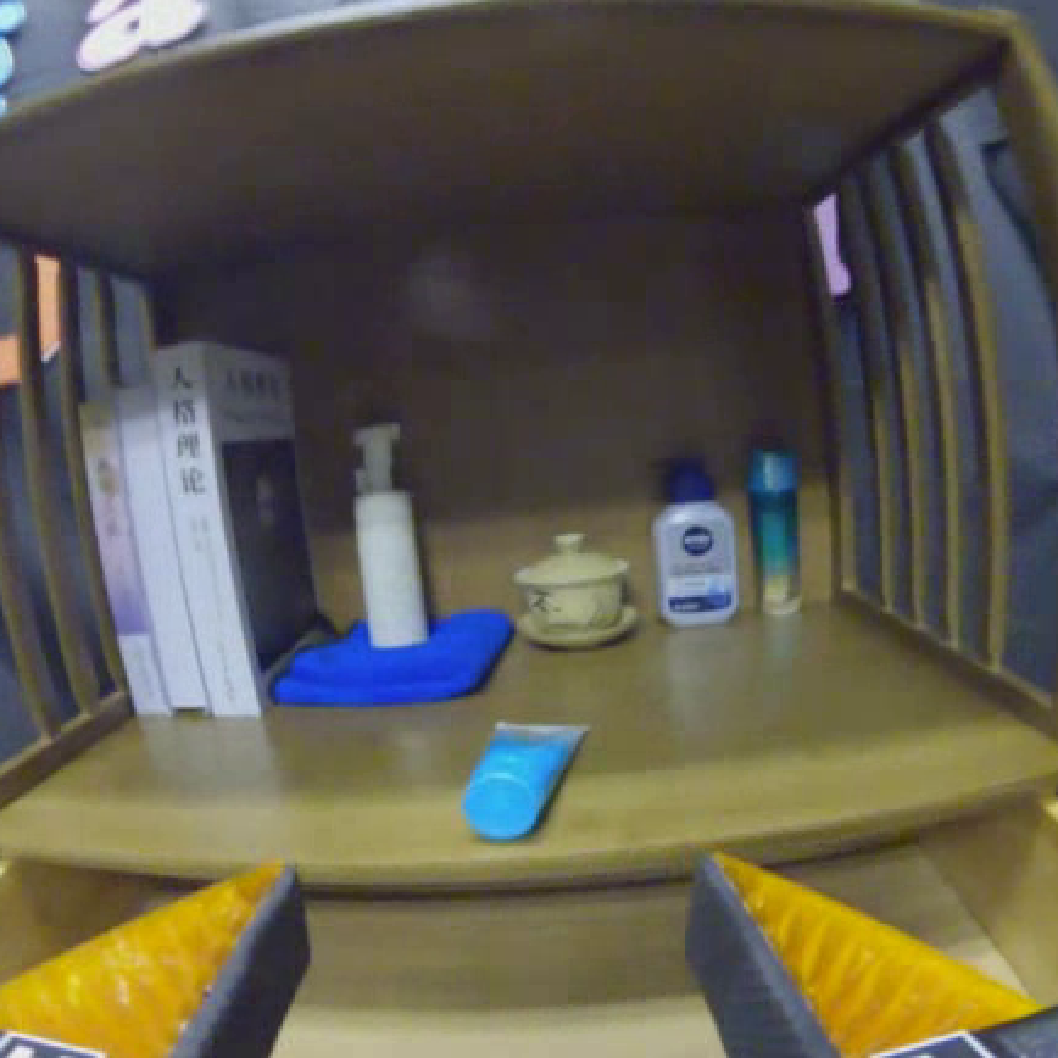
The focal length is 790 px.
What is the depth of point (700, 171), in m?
0.46
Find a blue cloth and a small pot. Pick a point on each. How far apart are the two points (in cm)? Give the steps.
Blue cloth: at (354, 674), depth: about 48.8 cm
Small pot: at (571, 583), depth: about 53.7 cm
Offset across the image: about 15.5 cm
Depth offset = 53.7 - 48.8 = 4.9 cm
Total distance = sqrt(offset across the image^2 + depth offset^2) = sqrt(15.5^2 + 4.9^2) = 16.3 cm
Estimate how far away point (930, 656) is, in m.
0.42
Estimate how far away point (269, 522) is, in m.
0.53
